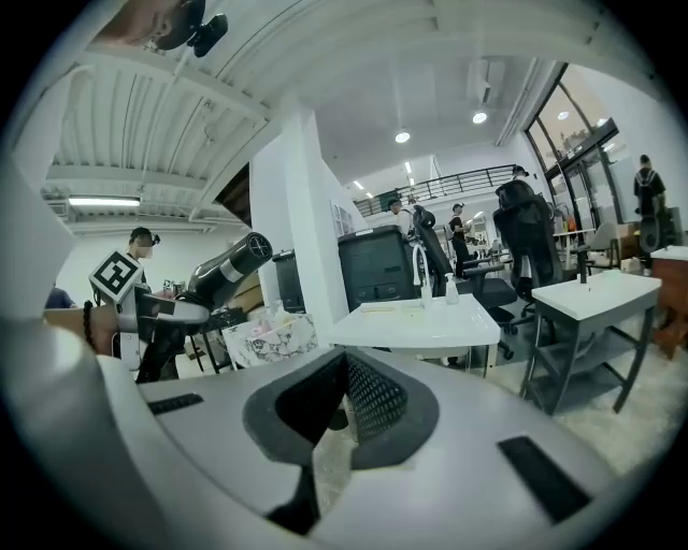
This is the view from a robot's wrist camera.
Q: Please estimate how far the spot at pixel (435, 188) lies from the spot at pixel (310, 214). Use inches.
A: 247.1
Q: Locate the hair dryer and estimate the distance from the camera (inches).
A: (224, 268), 8.0 inches
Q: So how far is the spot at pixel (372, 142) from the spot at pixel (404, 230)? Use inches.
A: 189.7
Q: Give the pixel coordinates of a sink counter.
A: (419, 321)
